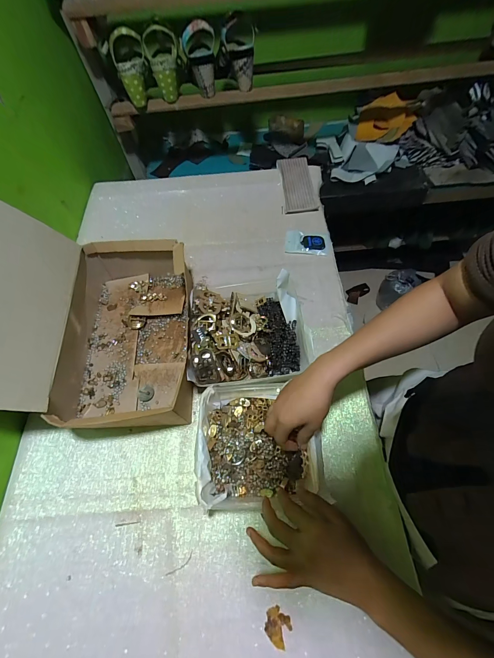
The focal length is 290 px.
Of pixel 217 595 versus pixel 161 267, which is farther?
pixel 161 267

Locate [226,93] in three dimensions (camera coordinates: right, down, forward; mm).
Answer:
(-53, -594, 732)

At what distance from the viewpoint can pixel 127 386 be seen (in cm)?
51.7

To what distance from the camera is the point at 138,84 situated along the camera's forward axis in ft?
2.33

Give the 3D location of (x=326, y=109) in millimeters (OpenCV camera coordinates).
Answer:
(279, -766, 1012)

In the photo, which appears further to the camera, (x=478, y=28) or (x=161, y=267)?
(x=478, y=28)

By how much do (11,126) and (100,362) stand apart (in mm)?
466

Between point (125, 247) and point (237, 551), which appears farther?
point (125, 247)

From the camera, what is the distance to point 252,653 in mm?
360

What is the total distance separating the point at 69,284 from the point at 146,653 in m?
0.54

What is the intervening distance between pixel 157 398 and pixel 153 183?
569 mm

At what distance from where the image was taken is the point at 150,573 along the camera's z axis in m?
0.40

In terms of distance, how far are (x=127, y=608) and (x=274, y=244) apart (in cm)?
66.4

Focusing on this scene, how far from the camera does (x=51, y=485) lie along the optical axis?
18.01 inches

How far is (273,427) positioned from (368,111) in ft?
3.16

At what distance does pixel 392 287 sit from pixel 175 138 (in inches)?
40.57

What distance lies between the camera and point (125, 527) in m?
0.43

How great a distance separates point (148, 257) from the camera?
577mm

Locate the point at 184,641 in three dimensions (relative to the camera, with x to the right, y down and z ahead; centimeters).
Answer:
(-7.9, 39.3, 36.5)

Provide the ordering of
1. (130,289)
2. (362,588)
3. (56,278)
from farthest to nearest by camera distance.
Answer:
(130,289)
(56,278)
(362,588)

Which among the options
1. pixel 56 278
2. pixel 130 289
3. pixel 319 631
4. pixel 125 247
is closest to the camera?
pixel 319 631

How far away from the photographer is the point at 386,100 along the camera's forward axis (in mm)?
866

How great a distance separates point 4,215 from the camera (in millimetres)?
448
